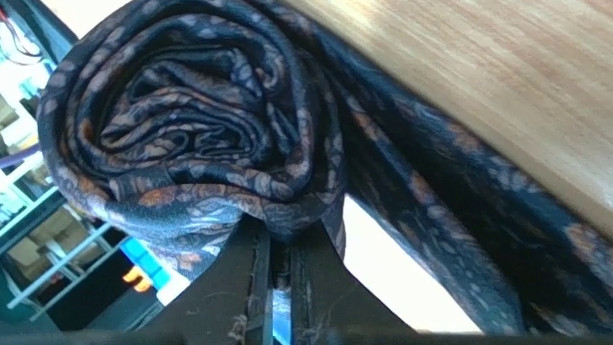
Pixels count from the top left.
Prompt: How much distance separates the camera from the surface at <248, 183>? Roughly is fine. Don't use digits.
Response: twelve centimetres

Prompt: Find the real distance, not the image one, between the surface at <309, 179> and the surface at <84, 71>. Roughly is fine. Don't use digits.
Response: six centimetres

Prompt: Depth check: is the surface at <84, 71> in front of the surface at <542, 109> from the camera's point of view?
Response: no

